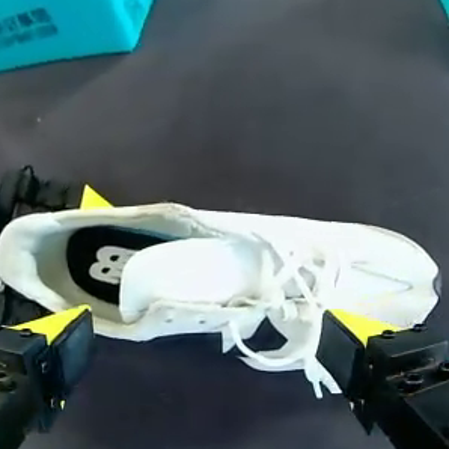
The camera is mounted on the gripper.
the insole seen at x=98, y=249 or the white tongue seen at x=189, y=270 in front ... The white tongue
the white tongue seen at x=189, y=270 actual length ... 69 millimeters
